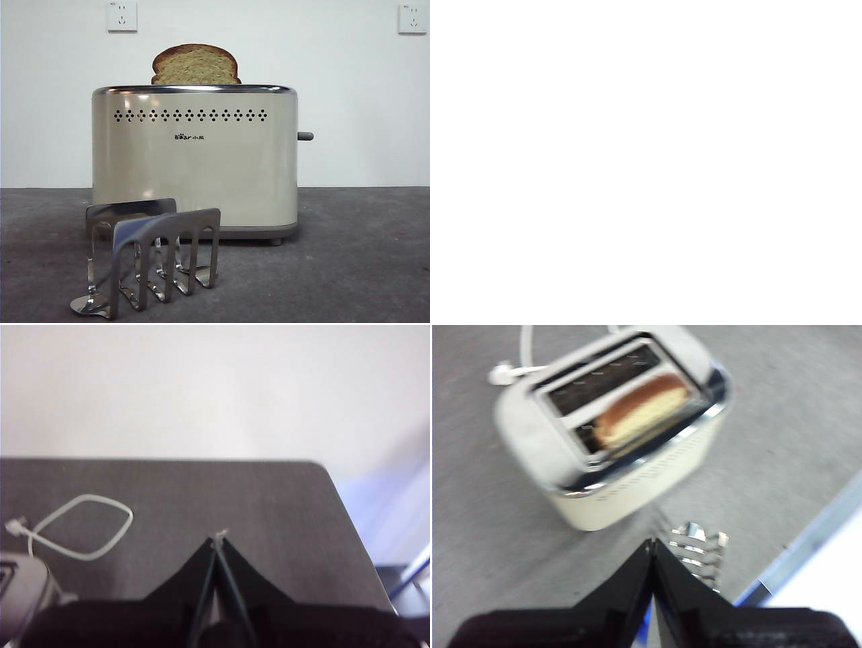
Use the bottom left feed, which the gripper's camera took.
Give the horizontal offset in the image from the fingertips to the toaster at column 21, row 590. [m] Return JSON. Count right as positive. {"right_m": -0.261}
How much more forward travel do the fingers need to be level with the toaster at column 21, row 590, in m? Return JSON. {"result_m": 0.207}
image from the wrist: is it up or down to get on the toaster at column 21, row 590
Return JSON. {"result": "down"}
